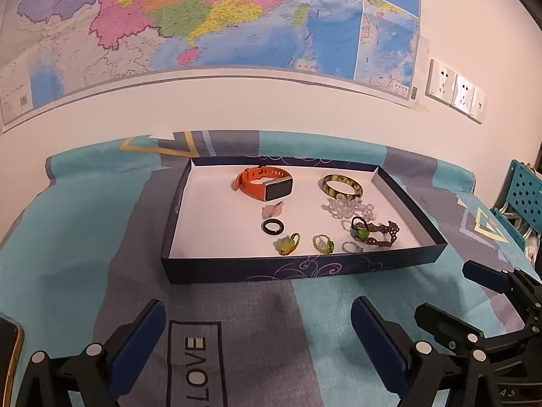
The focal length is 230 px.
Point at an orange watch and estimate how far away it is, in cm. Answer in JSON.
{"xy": [279, 188], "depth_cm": 27.4}
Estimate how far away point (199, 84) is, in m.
0.302
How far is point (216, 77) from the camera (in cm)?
29.9
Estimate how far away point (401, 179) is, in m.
0.361
